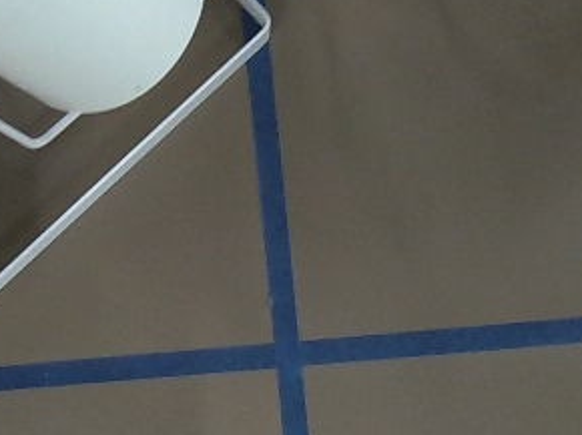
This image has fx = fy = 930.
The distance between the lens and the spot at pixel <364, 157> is 36.9 cm.
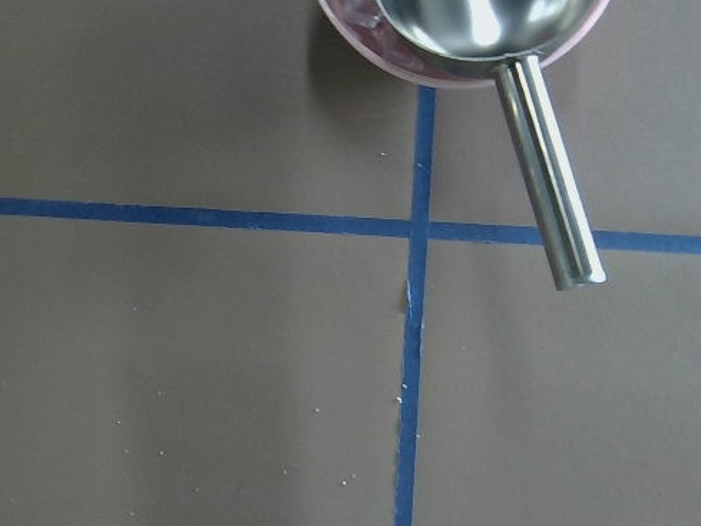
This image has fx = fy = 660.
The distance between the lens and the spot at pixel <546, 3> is 28.3 cm.
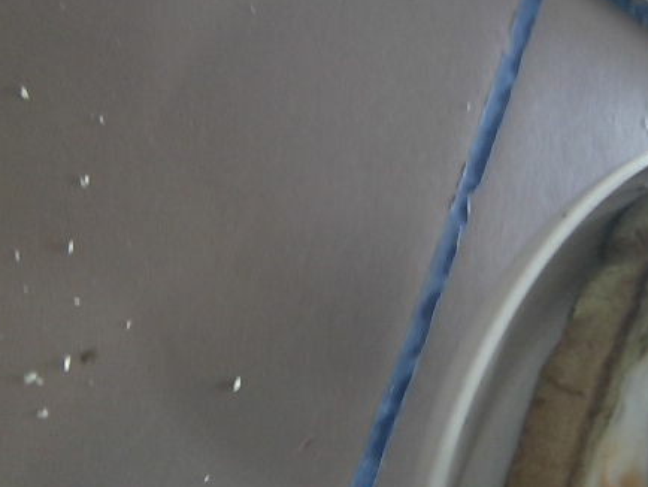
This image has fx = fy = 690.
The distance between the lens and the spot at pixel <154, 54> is 20.8 cm.
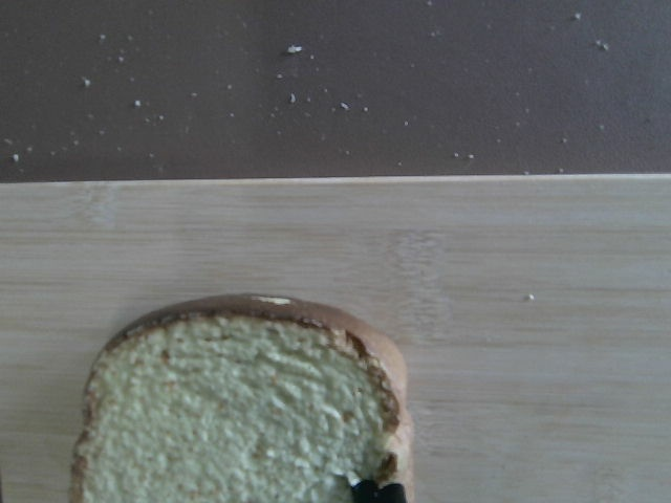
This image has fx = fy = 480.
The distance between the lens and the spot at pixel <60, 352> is 17.5 cm.
